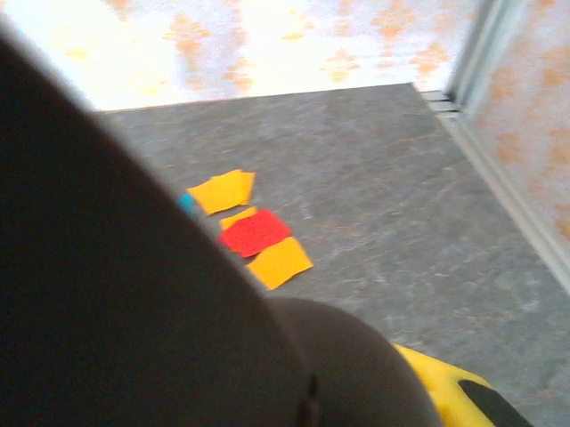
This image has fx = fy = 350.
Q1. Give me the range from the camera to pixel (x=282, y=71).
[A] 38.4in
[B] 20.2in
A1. [B] 20.2in

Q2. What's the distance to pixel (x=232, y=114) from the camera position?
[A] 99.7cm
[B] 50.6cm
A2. [B] 50.6cm

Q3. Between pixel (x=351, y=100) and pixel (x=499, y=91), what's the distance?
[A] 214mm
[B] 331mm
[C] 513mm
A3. [A] 214mm

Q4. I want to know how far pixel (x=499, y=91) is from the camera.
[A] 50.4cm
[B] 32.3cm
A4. [A] 50.4cm

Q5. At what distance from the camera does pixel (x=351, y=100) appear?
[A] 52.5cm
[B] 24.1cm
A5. [A] 52.5cm

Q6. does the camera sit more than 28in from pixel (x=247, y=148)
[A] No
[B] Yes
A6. [A] No

